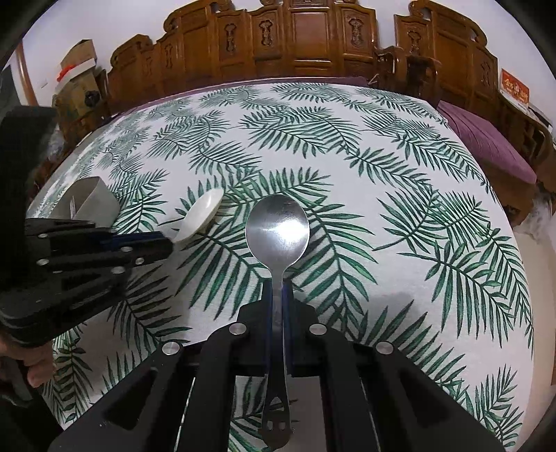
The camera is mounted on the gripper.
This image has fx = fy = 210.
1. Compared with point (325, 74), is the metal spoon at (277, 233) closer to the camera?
Yes
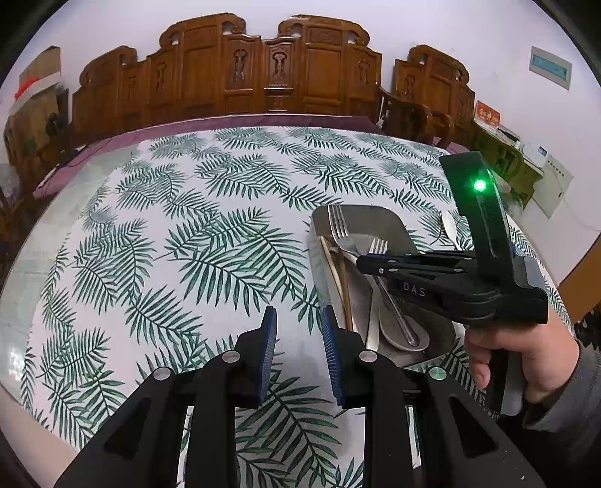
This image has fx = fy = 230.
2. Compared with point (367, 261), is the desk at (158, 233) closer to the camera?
No
